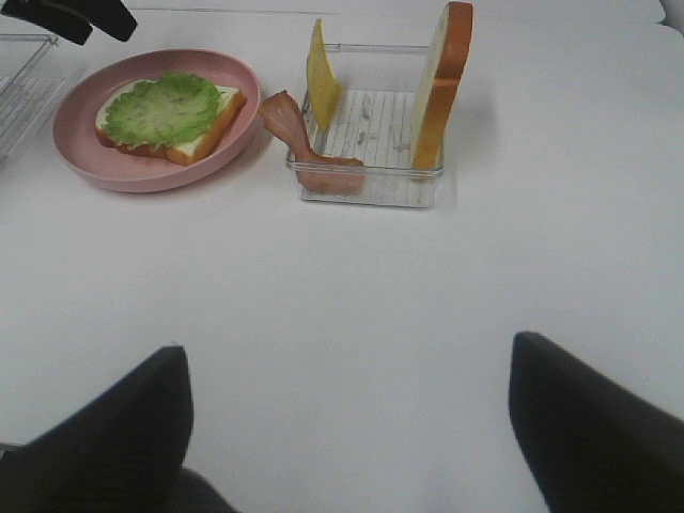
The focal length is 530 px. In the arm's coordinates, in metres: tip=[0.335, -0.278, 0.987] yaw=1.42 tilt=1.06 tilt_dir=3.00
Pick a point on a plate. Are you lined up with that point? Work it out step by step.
Plate: pixel (140, 171)
Spot straight below the gripper: below the image
Gap right in the image ≈ -0.185 m
Gap up in the image ≈ 0.321 m
Image right, in the arm's axes = (cos(yaw), sin(yaw)) = (cos(1.42), sin(1.42)) = (0.150, 0.989)
Image up, in the arm's axes = (-sin(yaw), cos(yaw)) = (-0.989, 0.150)
Move = gap right * image right + gap up * image up = -0.185 * (0.150, 0.989) + 0.321 * (-0.989, 0.150) = (-0.345, -0.135) m
New position = tip + move = (0.335, -0.278) + (-0.345, -0.135) = (-0.010, -0.413) m
Distance to move = sqrt((-0.345)^2 + (-0.135)^2) = 0.370 m
Lined up (within 0.02 m)? 0.370 >= 0.02, so no
